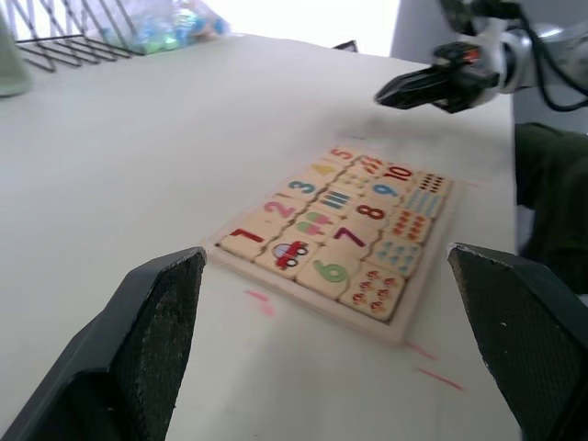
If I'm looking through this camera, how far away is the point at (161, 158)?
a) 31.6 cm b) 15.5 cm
a
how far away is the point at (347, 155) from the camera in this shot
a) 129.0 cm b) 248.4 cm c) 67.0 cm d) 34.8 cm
d
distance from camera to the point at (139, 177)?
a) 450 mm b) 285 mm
b
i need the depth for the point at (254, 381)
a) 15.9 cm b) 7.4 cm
a
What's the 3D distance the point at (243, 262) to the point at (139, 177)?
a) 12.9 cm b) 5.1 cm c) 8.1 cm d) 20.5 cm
a
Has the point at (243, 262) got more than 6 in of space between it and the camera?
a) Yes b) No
a
